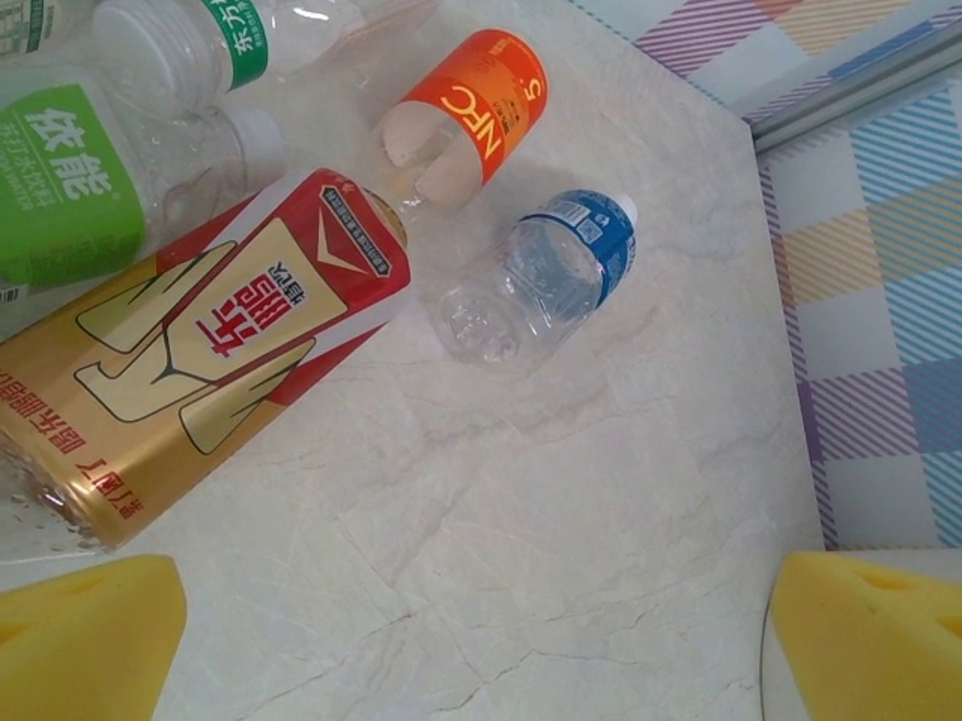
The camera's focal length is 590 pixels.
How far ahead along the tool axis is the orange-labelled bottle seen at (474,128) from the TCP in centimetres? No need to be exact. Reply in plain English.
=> Roughly 23 centimetres ahead of the tips.
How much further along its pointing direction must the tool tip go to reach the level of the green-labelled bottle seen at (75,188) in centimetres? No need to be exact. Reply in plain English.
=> 10 centimetres.
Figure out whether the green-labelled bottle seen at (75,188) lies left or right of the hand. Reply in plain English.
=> Left, that's it.
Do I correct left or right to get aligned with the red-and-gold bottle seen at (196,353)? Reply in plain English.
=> The answer is left.
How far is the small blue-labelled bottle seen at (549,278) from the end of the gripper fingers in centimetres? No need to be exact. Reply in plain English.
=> That's about 24 centimetres.
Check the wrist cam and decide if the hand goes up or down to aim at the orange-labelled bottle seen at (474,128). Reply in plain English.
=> Shift up, then it points at the orange-labelled bottle seen at (474,128).
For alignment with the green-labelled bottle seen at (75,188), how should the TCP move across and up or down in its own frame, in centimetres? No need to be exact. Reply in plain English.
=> The sideways and vertical offset from the gripper's axis to the green-labelled bottle seen at (75,188) is 11 centimetres left and 4 centimetres up.
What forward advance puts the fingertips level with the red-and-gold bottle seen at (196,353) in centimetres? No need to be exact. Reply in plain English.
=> Approx. 9 centimetres.
